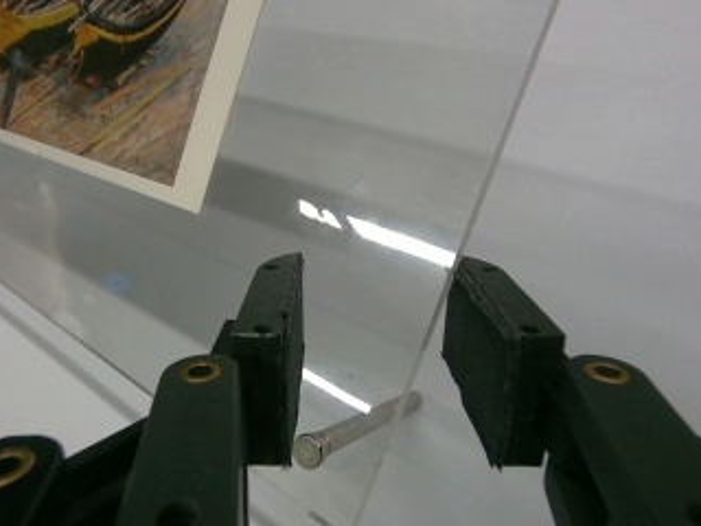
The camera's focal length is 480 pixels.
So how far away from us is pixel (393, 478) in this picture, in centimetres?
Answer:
15.1 cm
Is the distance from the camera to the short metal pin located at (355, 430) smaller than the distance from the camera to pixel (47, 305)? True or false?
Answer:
true
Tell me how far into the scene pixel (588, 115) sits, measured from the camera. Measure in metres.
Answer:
0.237 m
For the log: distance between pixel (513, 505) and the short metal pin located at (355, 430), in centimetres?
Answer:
5.2 cm
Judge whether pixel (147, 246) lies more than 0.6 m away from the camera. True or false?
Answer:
false
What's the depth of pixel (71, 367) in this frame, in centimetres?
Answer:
19.8 cm
